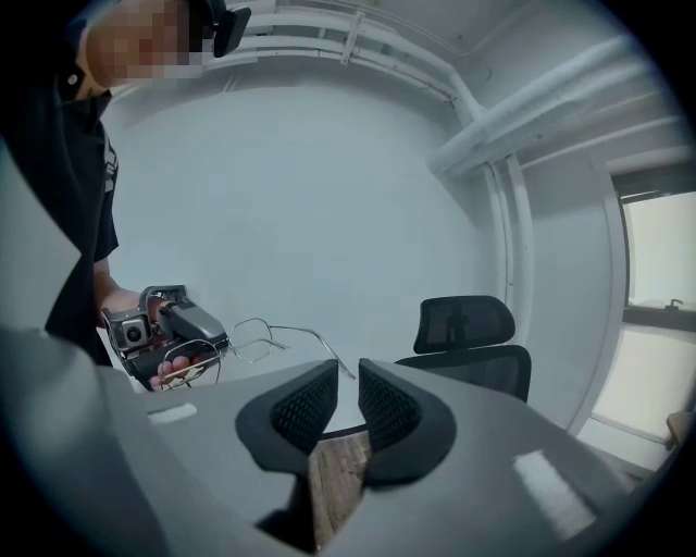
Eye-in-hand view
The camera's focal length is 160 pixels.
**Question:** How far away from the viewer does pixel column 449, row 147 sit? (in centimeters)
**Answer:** Around 87.7 centimeters

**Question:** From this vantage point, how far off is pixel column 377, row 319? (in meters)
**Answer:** Around 0.978 meters

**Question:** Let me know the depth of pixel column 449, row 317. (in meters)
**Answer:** Around 0.460 meters

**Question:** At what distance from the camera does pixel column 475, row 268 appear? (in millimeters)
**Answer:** Around 1182 millimeters

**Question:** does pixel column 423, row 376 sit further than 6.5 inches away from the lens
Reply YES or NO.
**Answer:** NO

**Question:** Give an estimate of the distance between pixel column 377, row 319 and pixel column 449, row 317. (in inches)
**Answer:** Around 21.7 inches

